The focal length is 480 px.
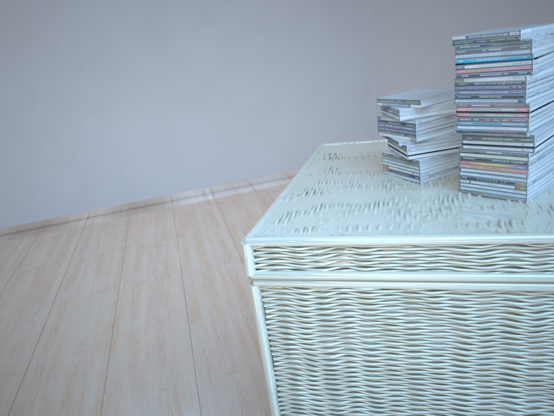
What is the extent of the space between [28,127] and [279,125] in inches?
56.0

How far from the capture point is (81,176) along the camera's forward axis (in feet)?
9.12

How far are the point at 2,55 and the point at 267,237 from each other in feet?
7.67

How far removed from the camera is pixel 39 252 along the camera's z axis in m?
2.41

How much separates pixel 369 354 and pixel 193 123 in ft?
7.24

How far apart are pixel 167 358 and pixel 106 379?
0.58 feet

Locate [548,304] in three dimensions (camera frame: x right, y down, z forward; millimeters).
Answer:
(434, 153, 765)

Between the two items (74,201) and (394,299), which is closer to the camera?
(394,299)

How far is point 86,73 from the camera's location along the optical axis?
2.63m

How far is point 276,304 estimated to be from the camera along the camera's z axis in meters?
0.90

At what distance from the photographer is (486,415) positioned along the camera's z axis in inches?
34.3

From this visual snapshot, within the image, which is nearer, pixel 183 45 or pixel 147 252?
pixel 147 252

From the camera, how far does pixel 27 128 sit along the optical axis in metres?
2.64

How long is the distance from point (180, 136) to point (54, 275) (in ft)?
3.64

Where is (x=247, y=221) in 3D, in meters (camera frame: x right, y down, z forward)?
(-0.15, 0.07, 2.42)

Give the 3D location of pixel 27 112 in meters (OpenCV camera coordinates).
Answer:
(-1.36, -0.52, 2.61)

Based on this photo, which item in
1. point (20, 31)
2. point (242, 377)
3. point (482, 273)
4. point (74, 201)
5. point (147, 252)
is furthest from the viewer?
point (74, 201)

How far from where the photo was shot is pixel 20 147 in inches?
104

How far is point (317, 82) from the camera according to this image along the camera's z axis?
2.95 metres

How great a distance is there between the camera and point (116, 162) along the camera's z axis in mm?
2802

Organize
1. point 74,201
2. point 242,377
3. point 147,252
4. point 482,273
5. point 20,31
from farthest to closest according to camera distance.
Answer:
point 74,201 → point 20,31 → point 147,252 → point 242,377 → point 482,273

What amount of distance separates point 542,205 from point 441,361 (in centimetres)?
32

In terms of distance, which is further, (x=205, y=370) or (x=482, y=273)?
(x=205, y=370)
